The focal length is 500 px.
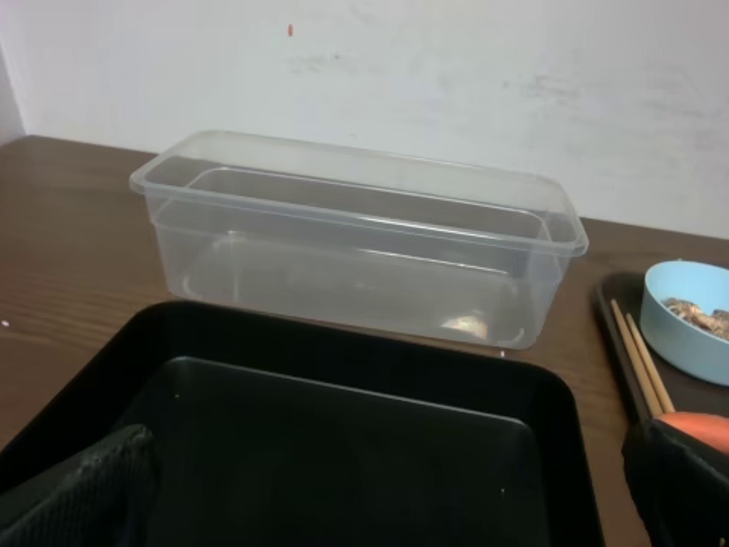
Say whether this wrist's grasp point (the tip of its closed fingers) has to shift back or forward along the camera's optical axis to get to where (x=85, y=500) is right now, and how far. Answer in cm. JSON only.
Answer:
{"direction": "back", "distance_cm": 1.9}

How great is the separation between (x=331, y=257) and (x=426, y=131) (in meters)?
0.292

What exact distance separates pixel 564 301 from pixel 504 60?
268 millimetres

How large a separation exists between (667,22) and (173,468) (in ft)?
1.888

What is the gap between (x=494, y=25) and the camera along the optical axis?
502 millimetres

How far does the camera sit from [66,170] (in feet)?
1.911

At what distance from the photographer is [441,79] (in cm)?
54.0

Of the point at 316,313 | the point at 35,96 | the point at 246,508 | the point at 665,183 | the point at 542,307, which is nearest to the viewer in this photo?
the point at 246,508

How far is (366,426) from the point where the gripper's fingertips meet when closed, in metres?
0.213

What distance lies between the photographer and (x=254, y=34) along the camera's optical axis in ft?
1.805

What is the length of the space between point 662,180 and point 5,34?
79.1cm

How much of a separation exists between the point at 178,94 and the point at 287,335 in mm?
421

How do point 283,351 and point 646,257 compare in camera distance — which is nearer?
point 283,351

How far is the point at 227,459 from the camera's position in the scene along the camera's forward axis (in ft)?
0.900

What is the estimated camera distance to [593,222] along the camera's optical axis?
23.00 inches

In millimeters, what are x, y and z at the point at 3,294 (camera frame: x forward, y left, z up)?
(385, 271, -16)

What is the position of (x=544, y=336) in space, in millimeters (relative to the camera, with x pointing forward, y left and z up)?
(389, -145, -51)

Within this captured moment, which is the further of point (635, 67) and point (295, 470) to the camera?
point (635, 67)

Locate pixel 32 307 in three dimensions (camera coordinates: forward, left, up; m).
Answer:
(0.374, 0.243, -0.025)

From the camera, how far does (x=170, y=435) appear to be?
285mm

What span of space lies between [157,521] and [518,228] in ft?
1.140

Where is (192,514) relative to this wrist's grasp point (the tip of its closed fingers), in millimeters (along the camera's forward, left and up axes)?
(151, 89, -85)

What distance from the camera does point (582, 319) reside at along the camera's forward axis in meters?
0.413

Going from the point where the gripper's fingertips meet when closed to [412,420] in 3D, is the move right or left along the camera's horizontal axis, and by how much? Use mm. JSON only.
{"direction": "right", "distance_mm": 25}

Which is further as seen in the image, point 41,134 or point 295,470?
point 41,134

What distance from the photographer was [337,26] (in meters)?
0.531

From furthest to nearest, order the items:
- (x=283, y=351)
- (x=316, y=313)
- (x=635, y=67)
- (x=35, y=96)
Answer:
(x=35, y=96) → (x=635, y=67) → (x=316, y=313) → (x=283, y=351)
